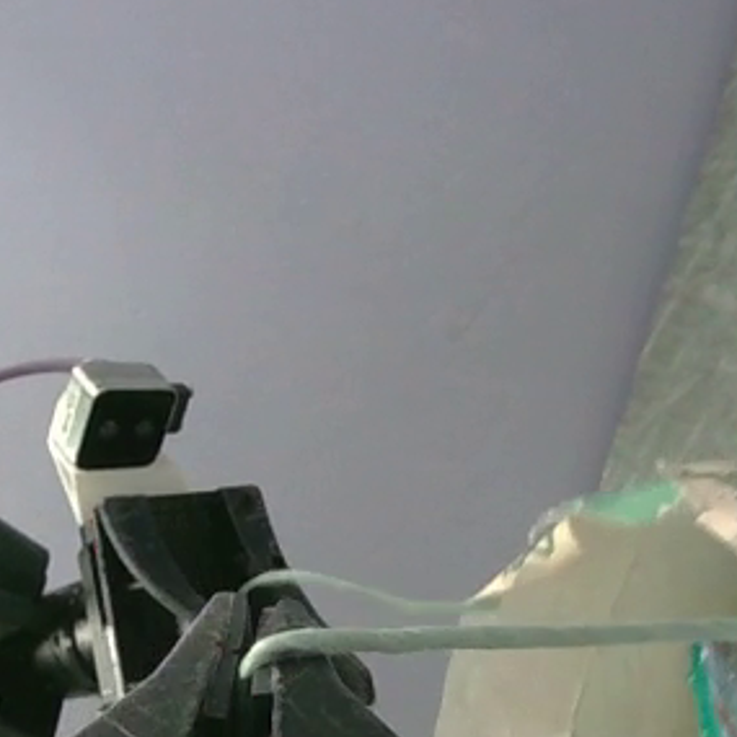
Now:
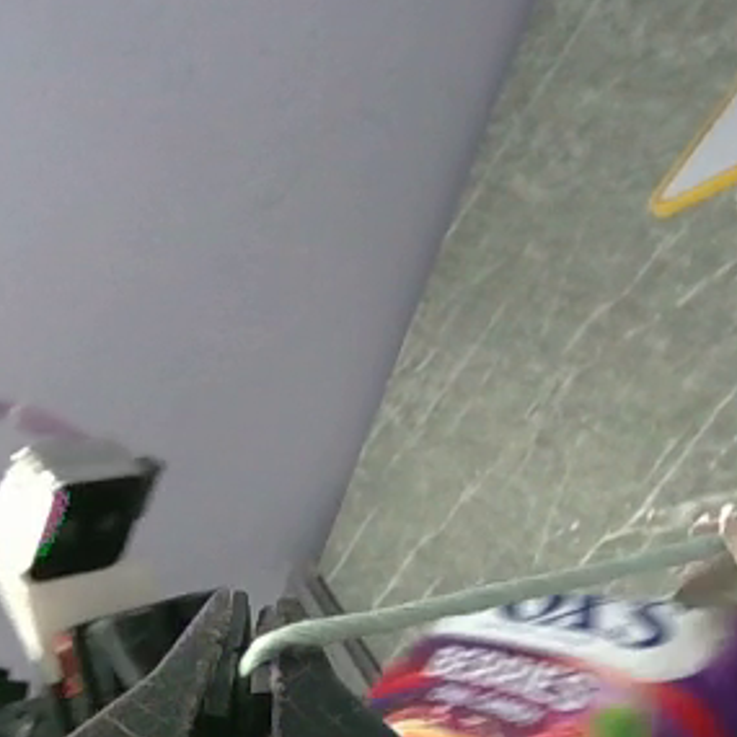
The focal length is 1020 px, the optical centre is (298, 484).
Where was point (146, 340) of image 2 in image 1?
[336, 479]
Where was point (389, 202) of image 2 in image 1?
[579, 326]
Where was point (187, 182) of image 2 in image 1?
[368, 324]
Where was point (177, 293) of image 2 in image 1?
[364, 432]
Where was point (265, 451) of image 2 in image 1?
[465, 586]
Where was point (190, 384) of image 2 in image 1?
[383, 521]
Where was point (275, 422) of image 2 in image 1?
[474, 556]
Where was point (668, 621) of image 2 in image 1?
out of view
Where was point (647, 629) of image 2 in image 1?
out of view
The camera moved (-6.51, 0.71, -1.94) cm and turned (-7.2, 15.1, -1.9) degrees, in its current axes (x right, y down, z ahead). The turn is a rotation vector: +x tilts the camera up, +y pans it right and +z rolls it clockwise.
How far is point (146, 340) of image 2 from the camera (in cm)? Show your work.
Match in image 1: (336, 479)
Lens distortion: small
Corrected for the turn = (336, 479) rotated by (7.2, -15.1, 1.9) degrees = (64, 344)
Shift in x = 64 - 146 = -82 px
Pixels from centre = 64 - 298 = -234 px
Depth = (focal length * move right - pixels from centre * move ahead) / shift = (1020 * (-6.51) - (-234) * (-1.94)) / (-82) = (-6640.2 - 453.96) / (-82) = -7094.16 / (-82) = 86.5 cm
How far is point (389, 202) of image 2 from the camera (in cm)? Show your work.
Match in image 1: (579, 326)
Lens distortion: small
Corrected for the turn = (579, 326) rotated by (7.2, -15.1, 1.9) degrees = (314, 204)
Shift in x = 314 - 389 = -75 px
Pixels from centre = 314 - 298 = 16 px
Depth = (focal length * move right - pixels from centre * move ahead) / shift = (1020 * (-6.51) - 16 * (-1.94)) / (-75) = (-6640.2 - (-31.04)) / (-75) = -6609.16 / (-75) = 88.1 cm
